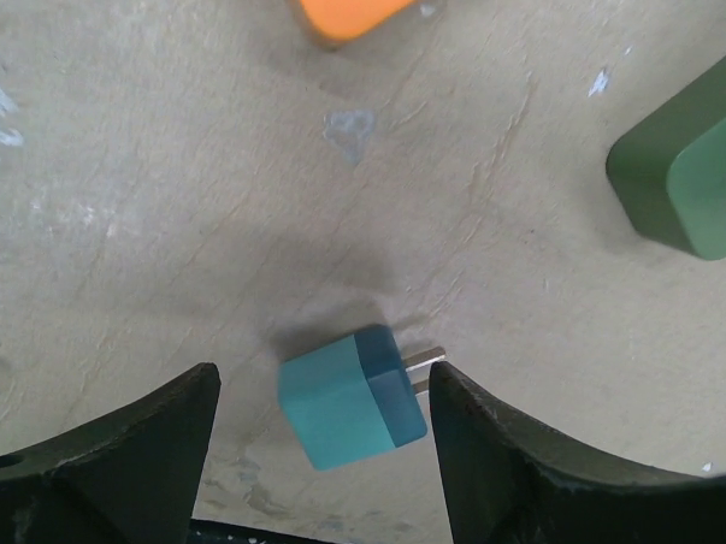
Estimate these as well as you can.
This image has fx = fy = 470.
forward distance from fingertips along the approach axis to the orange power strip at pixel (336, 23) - 4 centimetres
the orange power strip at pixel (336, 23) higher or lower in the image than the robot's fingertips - higher
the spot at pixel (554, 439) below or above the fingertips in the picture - below
